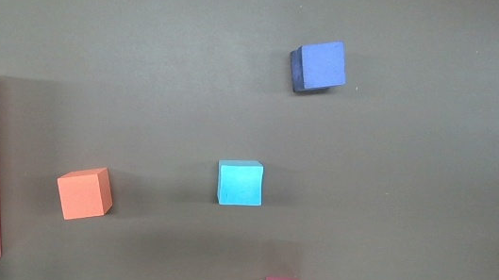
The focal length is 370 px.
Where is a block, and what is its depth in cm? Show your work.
Position in the image: (85, 189)
Edges: (82, 171), (88, 216)
Span in pixels = sqrt((88 - 82)**2 + (216 - 171)**2) = 45 px
Real span ~ 6.6 cm
Distance from the camera = focal length * real span / span in pixels = 370 * 6.6 / 45 = 54.3 cm
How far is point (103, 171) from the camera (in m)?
0.559
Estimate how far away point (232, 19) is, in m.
0.546
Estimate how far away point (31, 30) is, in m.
0.546
